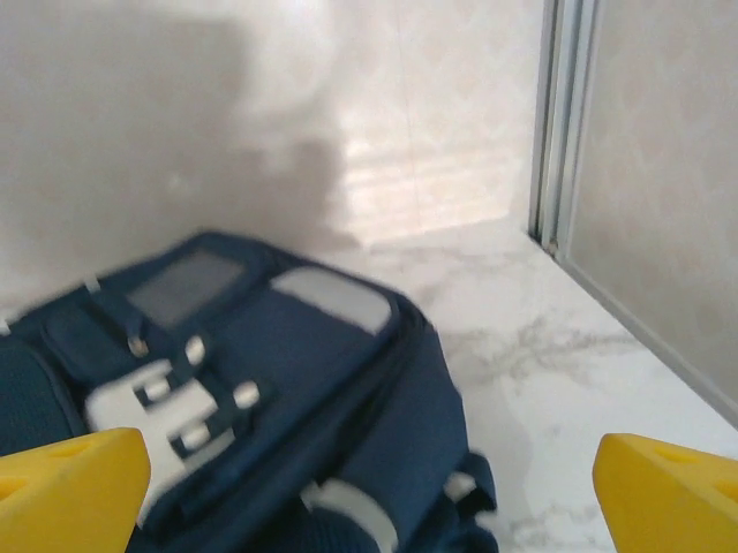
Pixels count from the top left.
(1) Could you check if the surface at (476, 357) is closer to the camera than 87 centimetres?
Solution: yep
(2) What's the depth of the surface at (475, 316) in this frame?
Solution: roughly 39.1 centimetres
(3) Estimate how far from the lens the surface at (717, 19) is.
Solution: roughly 29.5 centimetres
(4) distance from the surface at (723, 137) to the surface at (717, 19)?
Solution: roughly 7.6 centimetres
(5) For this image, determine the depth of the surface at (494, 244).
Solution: roughly 49.0 centimetres
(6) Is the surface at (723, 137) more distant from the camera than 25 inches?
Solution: nope
